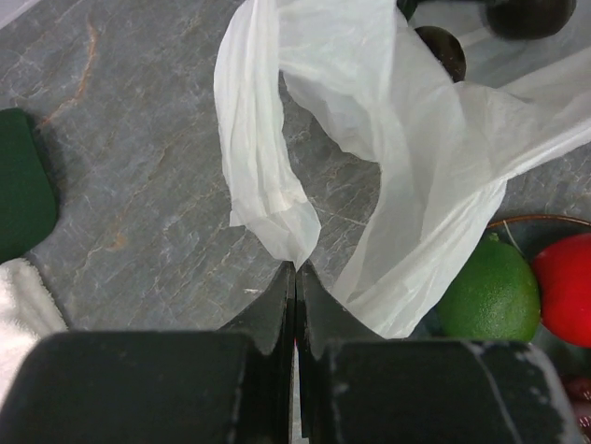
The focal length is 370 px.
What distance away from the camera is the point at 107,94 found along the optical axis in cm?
36.6

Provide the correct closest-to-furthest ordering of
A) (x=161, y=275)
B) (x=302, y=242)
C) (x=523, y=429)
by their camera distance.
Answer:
(x=523, y=429), (x=302, y=242), (x=161, y=275)

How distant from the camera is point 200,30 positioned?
1.163 feet

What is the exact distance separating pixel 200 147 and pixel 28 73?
8.19 inches

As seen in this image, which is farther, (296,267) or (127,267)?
(127,267)

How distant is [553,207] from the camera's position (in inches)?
11.70

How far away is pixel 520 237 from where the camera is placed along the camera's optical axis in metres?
0.289

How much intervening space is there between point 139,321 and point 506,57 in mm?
406

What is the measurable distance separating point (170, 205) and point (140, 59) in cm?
15.0

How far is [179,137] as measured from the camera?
0.351 metres

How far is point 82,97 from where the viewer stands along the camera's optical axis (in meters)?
0.370

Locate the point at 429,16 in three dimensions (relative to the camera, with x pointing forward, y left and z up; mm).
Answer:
(312, -116, 178)

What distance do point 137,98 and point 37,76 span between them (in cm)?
11.7

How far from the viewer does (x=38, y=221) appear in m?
0.354

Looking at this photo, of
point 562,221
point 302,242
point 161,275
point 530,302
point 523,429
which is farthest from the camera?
point 161,275

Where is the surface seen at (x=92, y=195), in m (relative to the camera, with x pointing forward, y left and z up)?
(0.362, 0.200, 0.026)

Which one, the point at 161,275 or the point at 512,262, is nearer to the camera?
the point at 512,262

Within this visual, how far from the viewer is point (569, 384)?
244 mm

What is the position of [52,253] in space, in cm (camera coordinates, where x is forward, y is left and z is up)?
(36.5, 24.2, -3.2)

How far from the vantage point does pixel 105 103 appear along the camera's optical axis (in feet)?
1.199

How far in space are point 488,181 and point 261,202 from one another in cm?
10.4

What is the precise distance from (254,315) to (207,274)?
260 mm

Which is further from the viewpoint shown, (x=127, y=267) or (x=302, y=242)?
(x=127, y=267)
